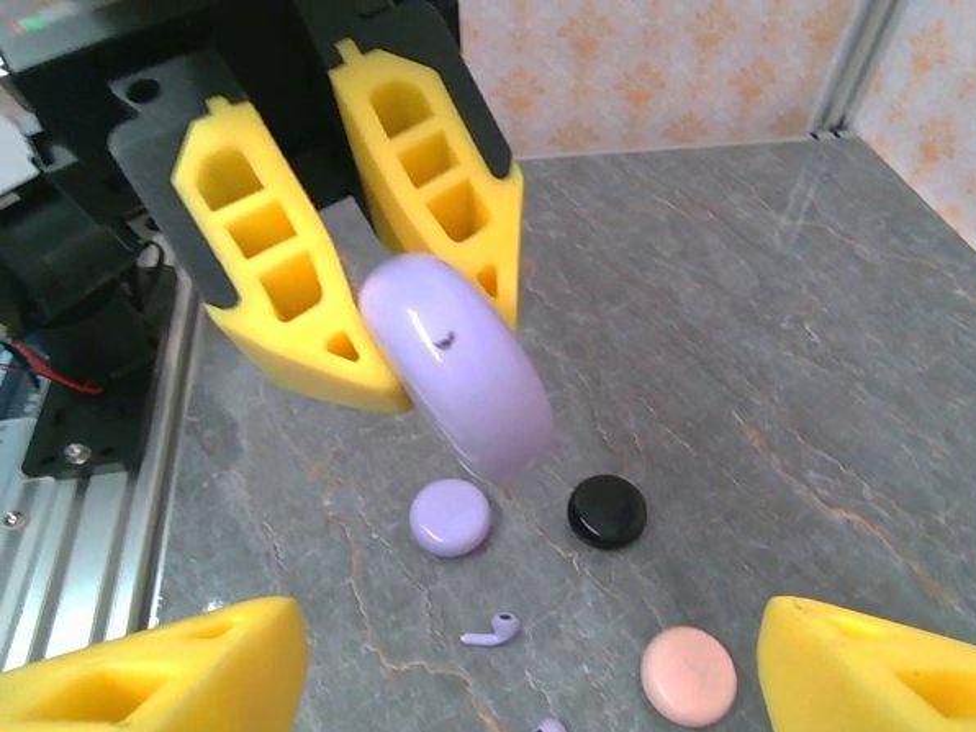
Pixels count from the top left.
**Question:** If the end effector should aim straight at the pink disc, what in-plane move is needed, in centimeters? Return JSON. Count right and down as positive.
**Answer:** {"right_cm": 8.0, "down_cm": 20.4}

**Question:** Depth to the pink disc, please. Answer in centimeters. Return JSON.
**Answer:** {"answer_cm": 33.2}

